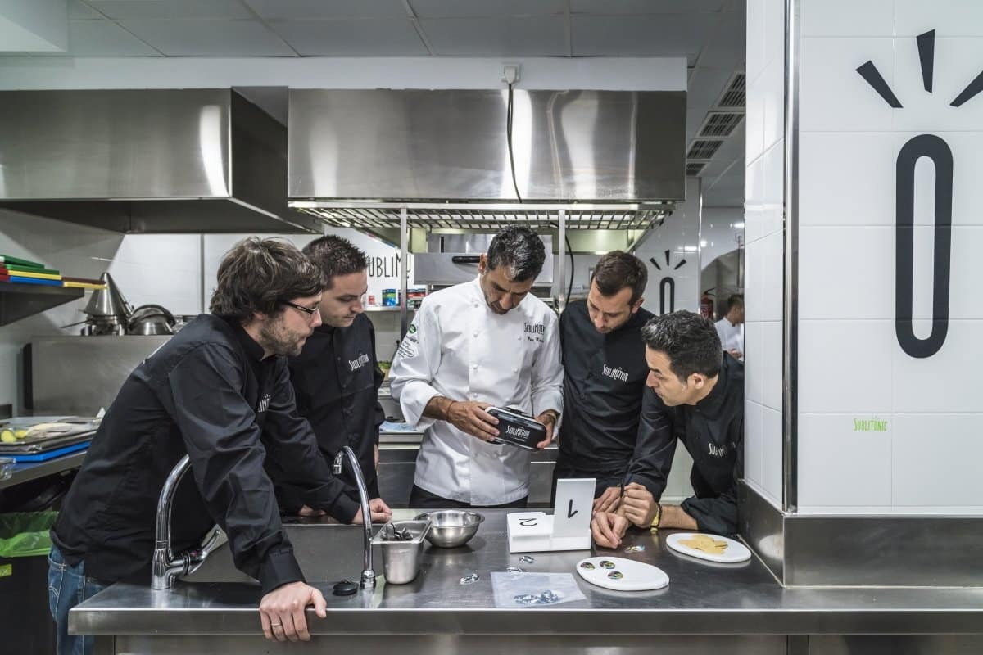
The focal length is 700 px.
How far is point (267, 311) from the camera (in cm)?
159.3
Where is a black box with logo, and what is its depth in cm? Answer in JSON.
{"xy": [517, 428], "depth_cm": 205.7}
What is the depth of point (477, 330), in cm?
238.6
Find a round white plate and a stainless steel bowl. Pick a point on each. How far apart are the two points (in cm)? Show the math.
Round white plate: at (621, 574), depth ≈ 155.3 cm
Stainless steel bowl: at (451, 526), depth ≈ 169.4 cm
Offset across the image ≈ 38.9 cm
Depth offset = 169.4 - 155.3 = 14.1 cm
Distance = sqrt(offset across the image^2 + depth offset^2) = sqrt(38.9^2 + 14.1^2) = 41.4 cm
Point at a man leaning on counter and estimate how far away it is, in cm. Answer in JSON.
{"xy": [339, 379], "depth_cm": 230.2}
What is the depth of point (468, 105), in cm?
334.3
